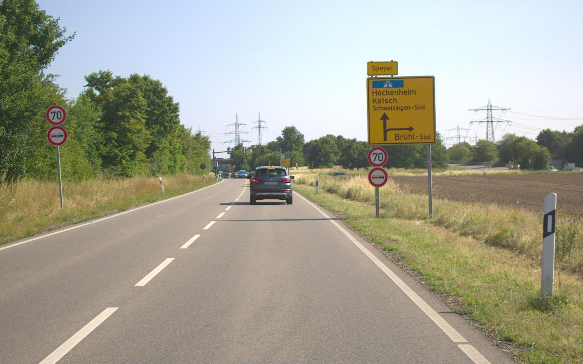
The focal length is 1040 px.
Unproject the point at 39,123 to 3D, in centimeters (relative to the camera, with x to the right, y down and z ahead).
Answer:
(-856, -188, 3556)

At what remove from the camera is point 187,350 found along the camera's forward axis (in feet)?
27.8

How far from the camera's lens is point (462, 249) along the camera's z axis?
61.5 feet

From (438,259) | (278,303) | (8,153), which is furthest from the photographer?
(8,153)

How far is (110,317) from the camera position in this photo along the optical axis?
10.4 meters

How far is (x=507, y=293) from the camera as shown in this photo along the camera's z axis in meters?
12.3

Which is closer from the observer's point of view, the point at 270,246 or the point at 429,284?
the point at 429,284

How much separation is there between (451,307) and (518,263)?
527cm

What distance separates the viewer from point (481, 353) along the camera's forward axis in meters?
8.43

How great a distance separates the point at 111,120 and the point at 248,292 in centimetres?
5631

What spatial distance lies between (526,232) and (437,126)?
1188cm

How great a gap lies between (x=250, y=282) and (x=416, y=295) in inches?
94.7

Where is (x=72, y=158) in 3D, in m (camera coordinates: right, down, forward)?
(-9.40, -0.84, 44.98)

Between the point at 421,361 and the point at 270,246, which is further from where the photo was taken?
the point at 270,246

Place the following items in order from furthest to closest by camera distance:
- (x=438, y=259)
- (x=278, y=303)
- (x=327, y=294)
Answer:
(x=438, y=259)
(x=327, y=294)
(x=278, y=303)

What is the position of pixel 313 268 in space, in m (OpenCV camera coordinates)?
(0.36, 1.32, 15.39)

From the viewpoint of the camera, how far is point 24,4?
34113mm

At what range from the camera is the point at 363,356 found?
8298 mm

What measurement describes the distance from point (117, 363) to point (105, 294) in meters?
4.36

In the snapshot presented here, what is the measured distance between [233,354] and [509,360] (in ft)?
7.31

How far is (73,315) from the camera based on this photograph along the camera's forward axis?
416 inches

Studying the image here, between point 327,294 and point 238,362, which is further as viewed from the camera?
point 327,294

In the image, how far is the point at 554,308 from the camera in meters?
10.5
